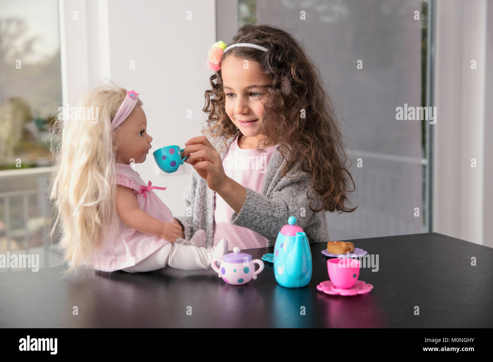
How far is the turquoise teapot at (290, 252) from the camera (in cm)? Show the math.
Edges: (292, 216), (291, 288)
True size: about 14.9 cm
Size in pixels = sqrt((292 - 291)^2 + (288 - 216)^2) = 72 px
Focal length: about 470 px
Depth = focal length * true size / size in pixels = 470 * 14.9 / 72 = 97.3 cm
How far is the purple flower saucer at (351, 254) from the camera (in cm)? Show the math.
Edges: (322, 254), (367, 251)
True size: about 11.7 cm
Size in pixels = sqrt((367 - 322)^2 + (254 - 251)^2) = 45 px
Depth = focal length * true size / size in pixels = 470 * 11.7 / 45 = 122.2 cm
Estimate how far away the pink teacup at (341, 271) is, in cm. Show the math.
Edges: (327, 268), (360, 268)
True size: about 6.6 cm
Size in pixels = 360 - 327 = 33 px
Depth = focal length * true size / size in pixels = 470 * 6.6 / 33 = 94.0 cm
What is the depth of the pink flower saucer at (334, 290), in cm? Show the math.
Edges: (316, 288), (373, 288)
True size: about 11.5 cm
Size in pixels = 373 - 316 = 57 px
Depth = focal length * true size / size in pixels = 470 * 11.5 / 57 = 94.8 cm
